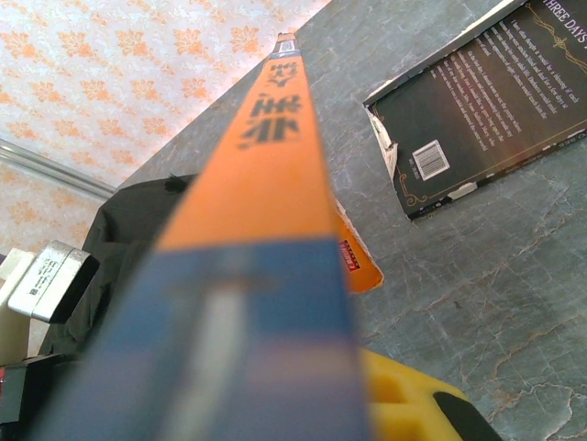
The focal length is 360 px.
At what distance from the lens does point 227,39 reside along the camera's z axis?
59.2cm

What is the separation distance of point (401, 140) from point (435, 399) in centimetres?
28.9

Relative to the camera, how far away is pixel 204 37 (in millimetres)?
589

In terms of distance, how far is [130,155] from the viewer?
0.83 meters

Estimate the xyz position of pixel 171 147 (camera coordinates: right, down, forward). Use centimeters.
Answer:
(-26.4, -14.6, 74.9)

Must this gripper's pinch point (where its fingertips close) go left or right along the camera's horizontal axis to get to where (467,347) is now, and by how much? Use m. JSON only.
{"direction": "right", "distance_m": 0.114}

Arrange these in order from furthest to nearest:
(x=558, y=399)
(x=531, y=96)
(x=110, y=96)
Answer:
(x=110, y=96) → (x=531, y=96) → (x=558, y=399)

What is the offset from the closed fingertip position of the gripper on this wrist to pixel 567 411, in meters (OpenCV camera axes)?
(0.147, 0.070, 0.101)

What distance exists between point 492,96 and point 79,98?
719mm

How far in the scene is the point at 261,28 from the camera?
22.80 inches

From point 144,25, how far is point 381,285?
0.55 metres

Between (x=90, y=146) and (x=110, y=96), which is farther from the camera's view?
(x=90, y=146)

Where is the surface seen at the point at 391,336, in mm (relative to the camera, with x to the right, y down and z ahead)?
(73, 92, 277)

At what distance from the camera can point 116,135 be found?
773mm

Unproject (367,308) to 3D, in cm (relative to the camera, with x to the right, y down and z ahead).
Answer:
(5.9, 7.6, 30.1)

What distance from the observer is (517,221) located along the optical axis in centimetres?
24.6

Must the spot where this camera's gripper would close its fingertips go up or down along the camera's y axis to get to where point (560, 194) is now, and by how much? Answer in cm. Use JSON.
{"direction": "up", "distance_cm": 5.1}

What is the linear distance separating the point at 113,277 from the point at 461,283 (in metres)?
0.37

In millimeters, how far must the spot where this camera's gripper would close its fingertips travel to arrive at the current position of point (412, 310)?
204

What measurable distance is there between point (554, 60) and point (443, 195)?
4.79 inches

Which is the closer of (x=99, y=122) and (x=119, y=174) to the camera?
(x=99, y=122)

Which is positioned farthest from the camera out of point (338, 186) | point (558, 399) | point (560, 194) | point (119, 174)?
point (119, 174)

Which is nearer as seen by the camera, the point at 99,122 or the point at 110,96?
the point at 110,96

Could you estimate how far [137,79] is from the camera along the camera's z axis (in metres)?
0.66

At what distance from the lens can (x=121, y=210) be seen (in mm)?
463

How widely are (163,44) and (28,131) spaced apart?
398 mm

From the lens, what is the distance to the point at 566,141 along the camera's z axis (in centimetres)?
24.0
